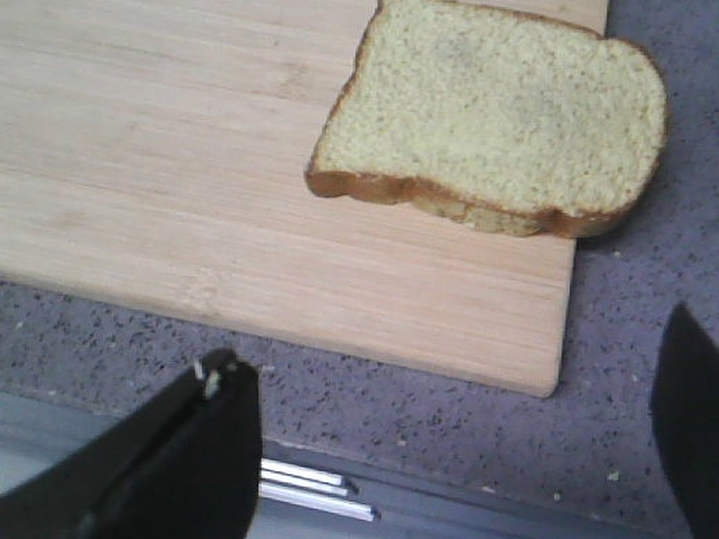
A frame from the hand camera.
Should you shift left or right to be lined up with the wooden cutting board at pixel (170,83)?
Left for the wooden cutting board at pixel (170,83).
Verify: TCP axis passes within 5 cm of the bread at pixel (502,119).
Yes
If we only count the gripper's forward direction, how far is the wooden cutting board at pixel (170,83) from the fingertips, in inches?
8.9 in from the fingertips.
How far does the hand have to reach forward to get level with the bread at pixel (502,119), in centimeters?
The bread at pixel (502,119): 19.3 cm.
